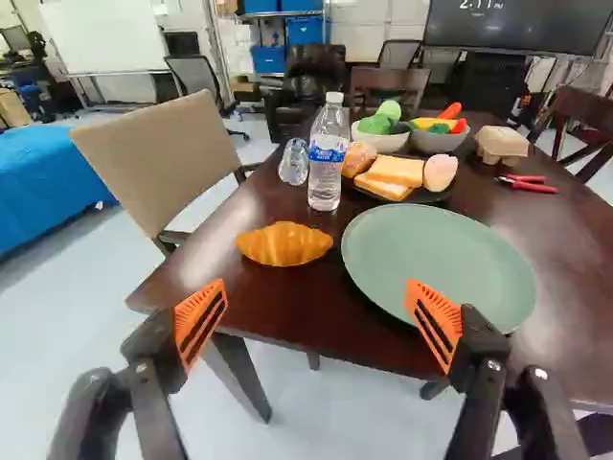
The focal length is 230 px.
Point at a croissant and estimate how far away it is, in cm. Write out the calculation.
Location: (283, 243)
Edge pixels: (236, 244), (331, 244)
Apparent size = 331 − 236 = 95 px
Actual size ≈ 14.0 cm
Distance from the camera = focal length × actual size ÷ apparent size = 230 × 14.0 ÷ 95 = 33.9 cm
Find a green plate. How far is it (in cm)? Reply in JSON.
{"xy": [395, 243], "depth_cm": 35.6}
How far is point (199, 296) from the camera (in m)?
0.152
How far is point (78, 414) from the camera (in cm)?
8.5
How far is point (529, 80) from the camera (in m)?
3.101
